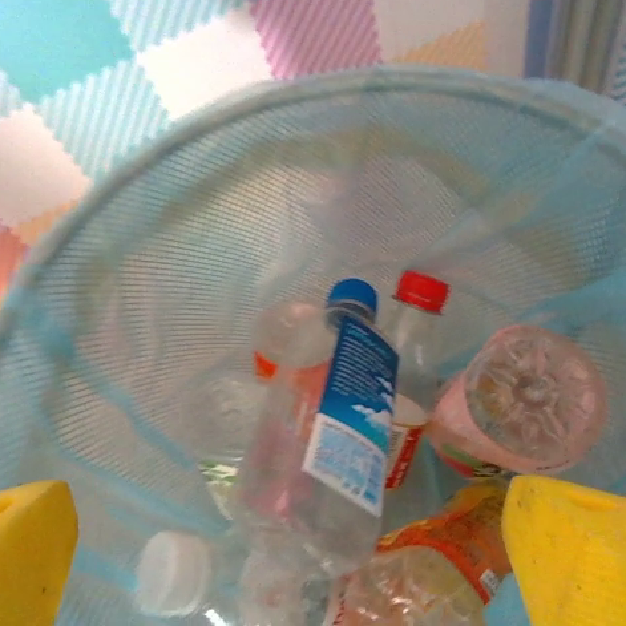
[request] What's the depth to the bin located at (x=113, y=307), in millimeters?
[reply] Depth: 261 mm.
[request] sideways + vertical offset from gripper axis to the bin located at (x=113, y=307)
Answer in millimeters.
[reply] It's 85 mm left and 42 mm down.
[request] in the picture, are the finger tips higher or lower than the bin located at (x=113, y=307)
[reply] The finger tips are lower in the picture.
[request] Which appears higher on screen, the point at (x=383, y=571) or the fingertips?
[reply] In the photo, the fingertips appear higher than the point at (x=383, y=571).
